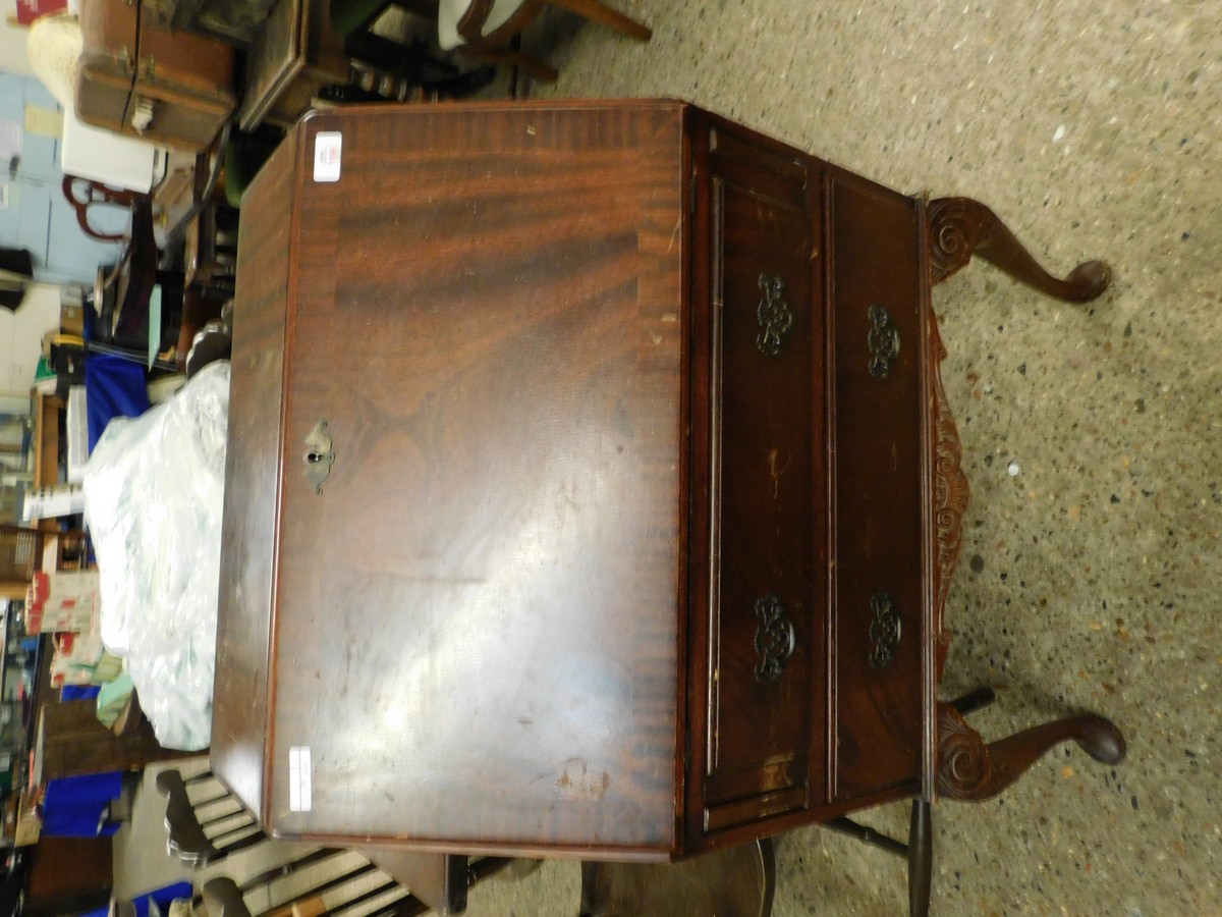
length the wooden drawer at (758, 472) please
I'd put the wooden drawer at (758, 472) at 74.0 cm.
Guess how far the wooden drawer at (758, 472) is from the lens.
113.3 cm.
Any idea how wide the mahogany bureau is?
Just about 82.7 cm.
How much is the distance from the white plastic bag at (165, 551) to the wooden drawer at (758, 472)?
My estimate is 95.1 cm.
Which one is less deep in the scene, the white plastic bag or the mahogany bureau?
Looks like the mahogany bureau.
